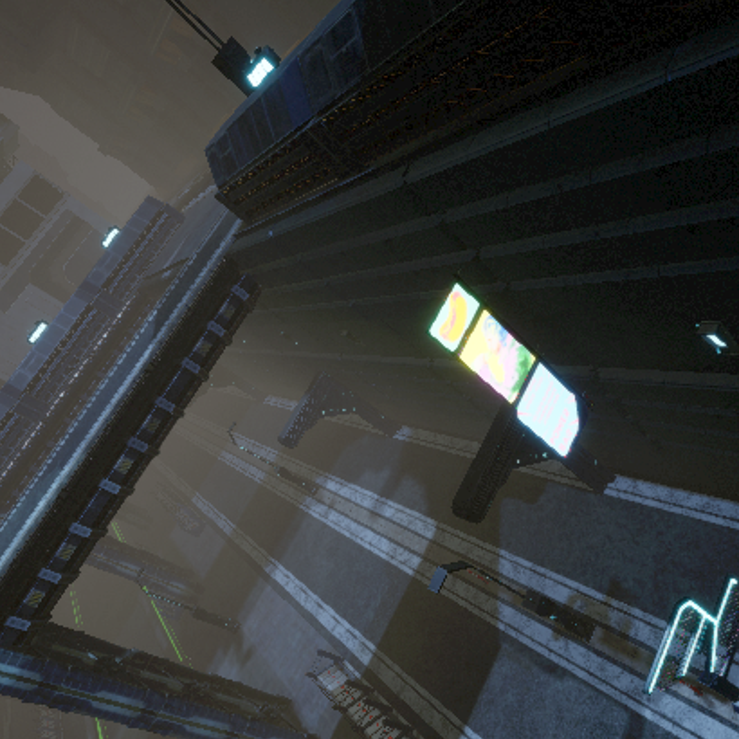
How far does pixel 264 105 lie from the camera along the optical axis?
1165cm

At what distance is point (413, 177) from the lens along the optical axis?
30.3 feet

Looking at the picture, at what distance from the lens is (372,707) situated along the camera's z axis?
18.9 m

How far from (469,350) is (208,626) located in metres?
26.3

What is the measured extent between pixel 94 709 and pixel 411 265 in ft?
50.1

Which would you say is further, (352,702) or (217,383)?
(217,383)

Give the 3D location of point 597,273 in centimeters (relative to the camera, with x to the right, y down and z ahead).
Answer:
(364, -152, 895)

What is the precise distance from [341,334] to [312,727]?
14393mm

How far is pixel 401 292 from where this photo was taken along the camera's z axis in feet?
44.1

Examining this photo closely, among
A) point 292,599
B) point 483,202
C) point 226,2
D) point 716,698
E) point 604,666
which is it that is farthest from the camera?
point 226,2

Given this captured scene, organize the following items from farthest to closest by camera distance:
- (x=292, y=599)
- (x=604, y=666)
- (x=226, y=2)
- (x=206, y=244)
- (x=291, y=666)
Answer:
(x=226, y=2)
(x=292, y=599)
(x=291, y=666)
(x=206, y=244)
(x=604, y=666)

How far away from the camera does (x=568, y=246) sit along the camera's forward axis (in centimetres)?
854

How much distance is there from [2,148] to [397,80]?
2142 inches

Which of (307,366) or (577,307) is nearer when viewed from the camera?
(577,307)

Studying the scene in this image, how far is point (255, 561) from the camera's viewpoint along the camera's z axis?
30.9 meters

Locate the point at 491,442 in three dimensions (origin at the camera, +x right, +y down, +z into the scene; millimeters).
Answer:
(3230, 1919, 14855)

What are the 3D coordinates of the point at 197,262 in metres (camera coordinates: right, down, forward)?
(-5.61, -3.52, 19.68)

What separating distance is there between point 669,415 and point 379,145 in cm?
798

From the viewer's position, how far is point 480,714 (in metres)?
16.2

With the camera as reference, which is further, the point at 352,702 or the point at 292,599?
the point at 292,599

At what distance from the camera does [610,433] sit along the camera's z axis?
1448cm

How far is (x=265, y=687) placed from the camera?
24.2 m

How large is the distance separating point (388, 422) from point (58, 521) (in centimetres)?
1472
